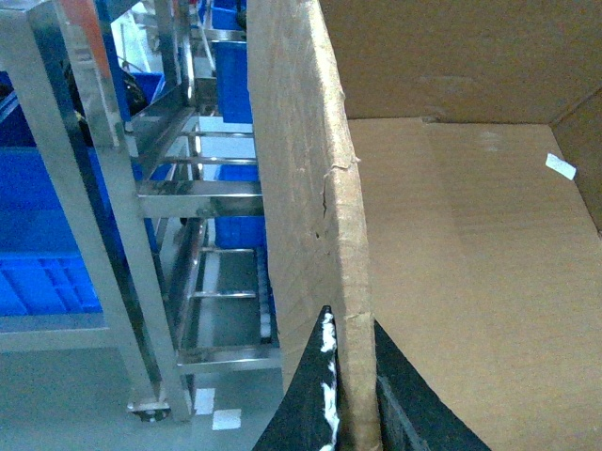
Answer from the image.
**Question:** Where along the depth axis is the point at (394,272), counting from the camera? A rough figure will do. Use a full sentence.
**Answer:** Measured from the camera, the point at (394,272) is 28 cm away.

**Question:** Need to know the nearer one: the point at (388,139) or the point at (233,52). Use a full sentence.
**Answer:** Looking at the point at (388,139) and the point at (233,52), the camera sits closer to the point at (388,139).

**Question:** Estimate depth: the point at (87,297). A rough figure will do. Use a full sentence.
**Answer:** The point at (87,297) appears at a camera distance of 66 cm.

